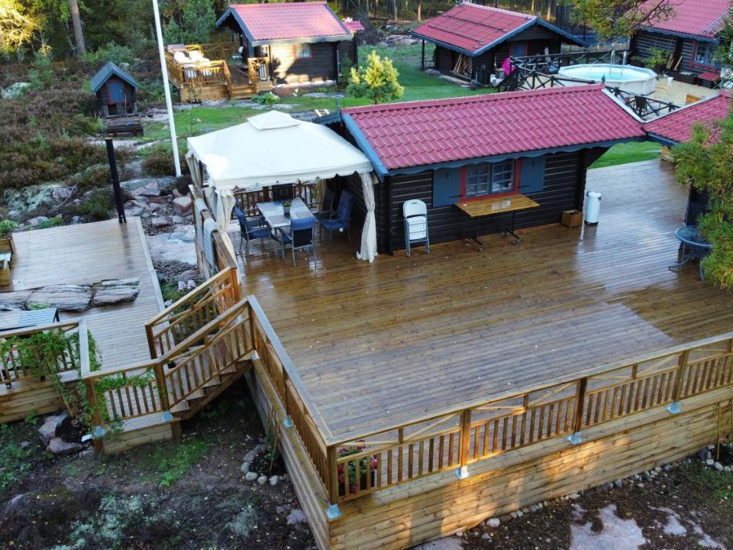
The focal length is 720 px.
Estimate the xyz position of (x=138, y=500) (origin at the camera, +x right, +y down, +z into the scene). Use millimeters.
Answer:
(-2617, 2599, 8513)

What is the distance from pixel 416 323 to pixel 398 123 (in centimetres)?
370

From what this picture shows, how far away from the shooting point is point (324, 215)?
43.2 ft

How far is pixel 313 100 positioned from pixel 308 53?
3.85 metres

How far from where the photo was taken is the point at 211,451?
937 centimetres

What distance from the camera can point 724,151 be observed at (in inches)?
266

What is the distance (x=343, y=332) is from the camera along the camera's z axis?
394 inches

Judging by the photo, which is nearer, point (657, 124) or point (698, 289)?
point (698, 289)

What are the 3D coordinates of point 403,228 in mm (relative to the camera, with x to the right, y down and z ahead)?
(635, -788, 12312)

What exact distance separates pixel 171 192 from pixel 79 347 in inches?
346

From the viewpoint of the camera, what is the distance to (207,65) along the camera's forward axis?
28.3 metres

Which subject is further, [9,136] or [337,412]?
[9,136]

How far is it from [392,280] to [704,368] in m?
4.84

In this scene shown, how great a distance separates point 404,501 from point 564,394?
2626mm

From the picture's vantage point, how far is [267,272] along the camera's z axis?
1179 cm

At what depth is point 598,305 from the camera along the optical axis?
1055 centimetres

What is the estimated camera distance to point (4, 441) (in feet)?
32.1

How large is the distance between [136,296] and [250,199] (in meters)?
2.76

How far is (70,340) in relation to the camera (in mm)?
10014

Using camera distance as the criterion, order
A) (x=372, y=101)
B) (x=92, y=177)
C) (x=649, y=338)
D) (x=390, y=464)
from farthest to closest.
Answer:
1. (x=372, y=101)
2. (x=92, y=177)
3. (x=649, y=338)
4. (x=390, y=464)

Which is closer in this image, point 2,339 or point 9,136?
point 2,339

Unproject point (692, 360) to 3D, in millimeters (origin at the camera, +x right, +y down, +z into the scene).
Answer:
(3914, 1033, 8478)

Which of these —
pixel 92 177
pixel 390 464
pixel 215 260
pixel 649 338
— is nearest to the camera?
pixel 390 464
